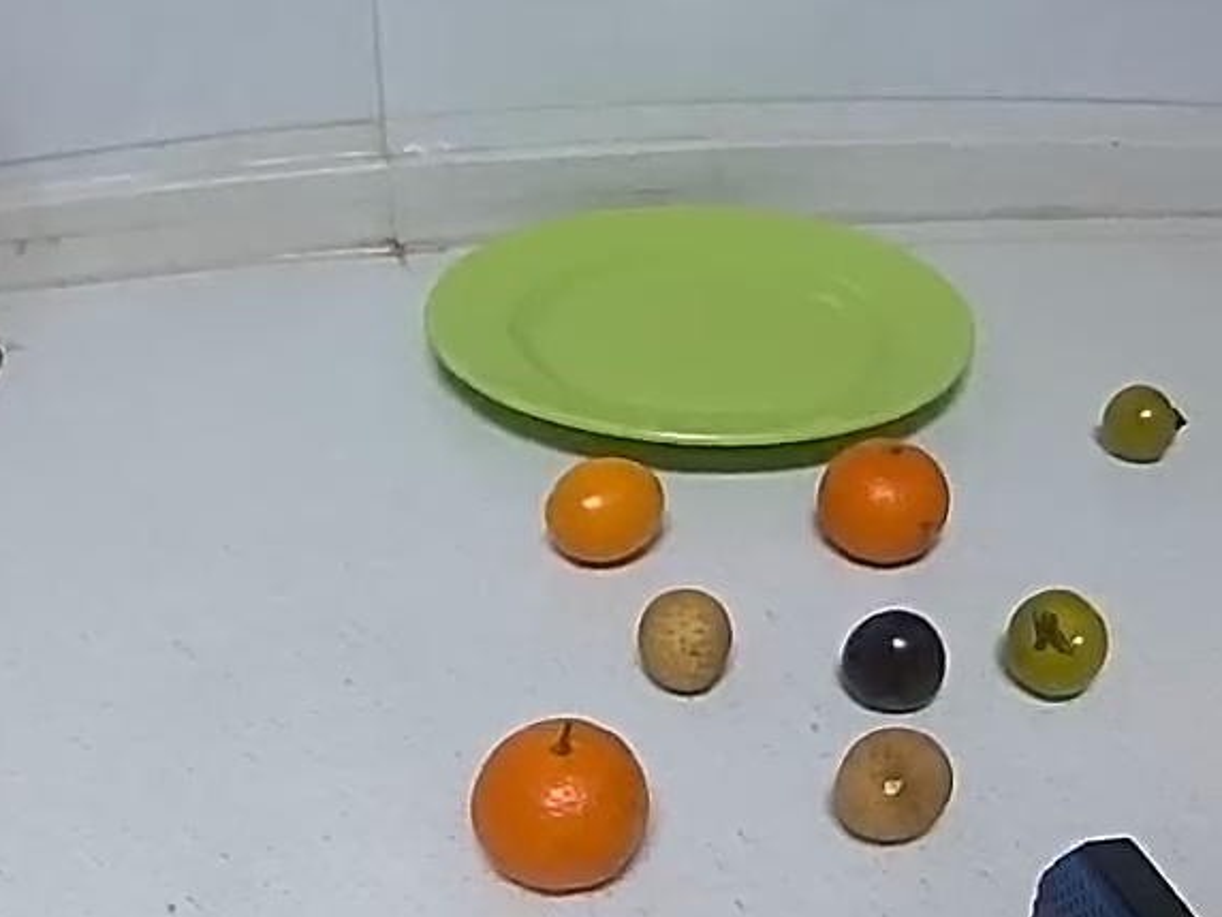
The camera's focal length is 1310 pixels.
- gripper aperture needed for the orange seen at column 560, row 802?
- 3.9 cm
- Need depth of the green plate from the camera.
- 53.3 cm
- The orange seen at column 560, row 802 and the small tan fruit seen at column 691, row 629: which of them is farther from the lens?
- The small tan fruit
